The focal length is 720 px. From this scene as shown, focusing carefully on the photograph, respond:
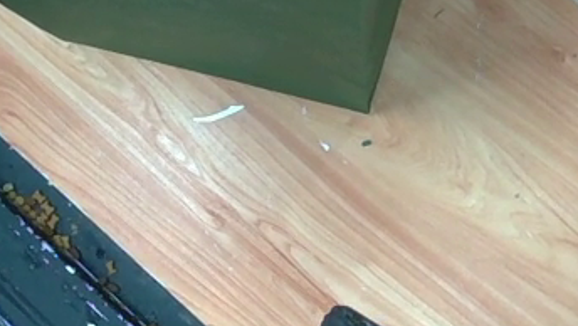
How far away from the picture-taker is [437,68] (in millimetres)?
463

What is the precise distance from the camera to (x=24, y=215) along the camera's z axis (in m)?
0.500

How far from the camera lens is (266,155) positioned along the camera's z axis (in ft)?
1.544

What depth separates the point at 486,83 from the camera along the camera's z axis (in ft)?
1.507

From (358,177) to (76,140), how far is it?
19.1 centimetres

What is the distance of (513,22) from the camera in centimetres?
46.1

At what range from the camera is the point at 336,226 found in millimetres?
462

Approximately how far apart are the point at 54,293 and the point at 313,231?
18.4 centimetres

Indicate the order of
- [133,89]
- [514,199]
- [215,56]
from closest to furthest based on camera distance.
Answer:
[215,56] → [514,199] → [133,89]

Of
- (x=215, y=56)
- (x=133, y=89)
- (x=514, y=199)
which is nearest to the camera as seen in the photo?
(x=215, y=56)

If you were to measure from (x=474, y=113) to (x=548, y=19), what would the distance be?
67mm

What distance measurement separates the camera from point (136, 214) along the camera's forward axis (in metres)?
0.477

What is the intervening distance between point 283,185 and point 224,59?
9.6 cm

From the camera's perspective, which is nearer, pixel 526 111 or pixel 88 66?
pixel 526 111

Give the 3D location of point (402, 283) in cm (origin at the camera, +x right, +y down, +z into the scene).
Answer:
(6.7, 7.4, 45.4)

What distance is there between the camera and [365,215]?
0.461 meters

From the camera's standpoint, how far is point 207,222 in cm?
47.1

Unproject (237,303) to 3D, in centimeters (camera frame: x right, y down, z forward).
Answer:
(-3.4, 9.1, 46.5)

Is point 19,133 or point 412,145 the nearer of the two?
point 412,145

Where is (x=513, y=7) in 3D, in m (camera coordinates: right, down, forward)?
(0.128, -0.090, 0.462)

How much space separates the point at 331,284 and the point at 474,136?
0.122 meters

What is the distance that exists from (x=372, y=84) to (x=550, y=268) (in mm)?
153

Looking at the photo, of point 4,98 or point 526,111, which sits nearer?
point 526,111
